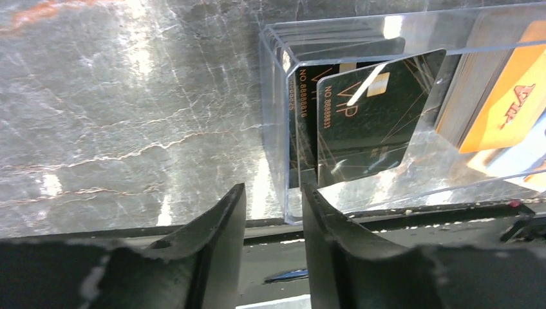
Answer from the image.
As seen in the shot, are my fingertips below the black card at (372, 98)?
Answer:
Yes
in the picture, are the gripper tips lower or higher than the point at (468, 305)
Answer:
Higher
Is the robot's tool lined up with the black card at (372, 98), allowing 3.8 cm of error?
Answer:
No
